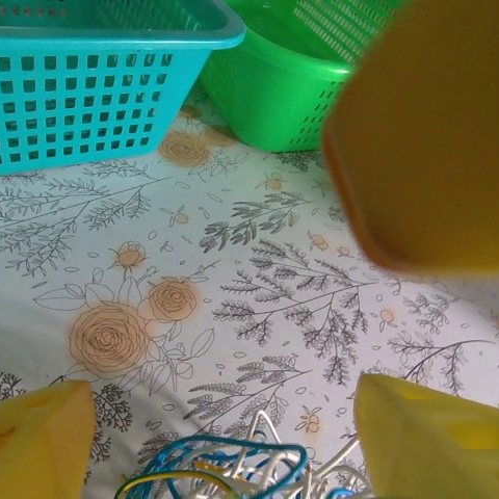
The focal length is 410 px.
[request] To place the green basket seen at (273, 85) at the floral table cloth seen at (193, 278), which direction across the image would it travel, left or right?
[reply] Left.
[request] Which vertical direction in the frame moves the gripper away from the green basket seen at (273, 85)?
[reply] Down.
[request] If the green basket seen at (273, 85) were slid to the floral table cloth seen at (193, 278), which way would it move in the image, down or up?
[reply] Down.
